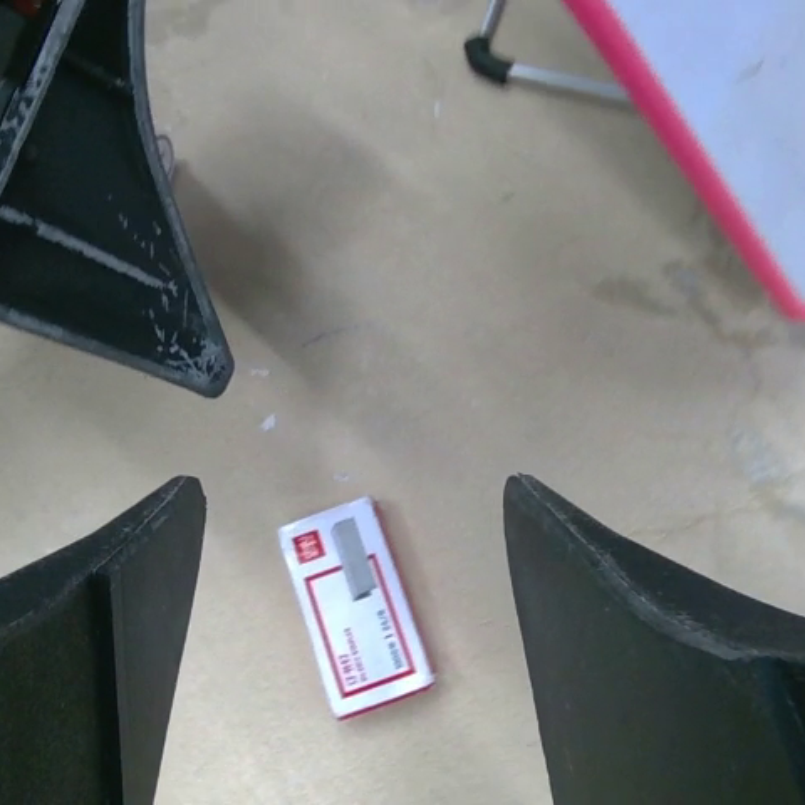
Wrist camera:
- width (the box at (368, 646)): 36 millimeters
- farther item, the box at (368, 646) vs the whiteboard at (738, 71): the box
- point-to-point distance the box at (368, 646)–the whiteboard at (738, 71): 207 millimeters
